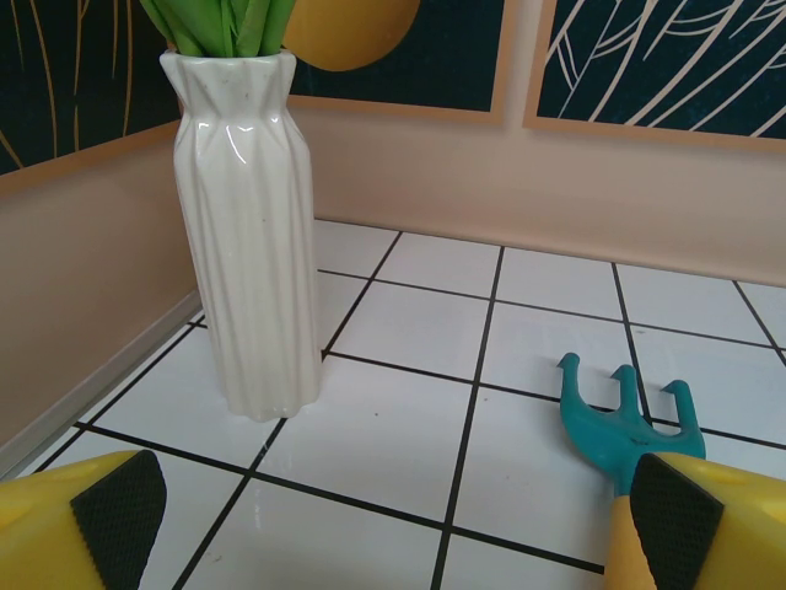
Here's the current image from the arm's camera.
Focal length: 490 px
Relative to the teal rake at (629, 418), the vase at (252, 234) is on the left in the image.
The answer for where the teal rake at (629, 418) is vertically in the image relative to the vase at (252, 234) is down.
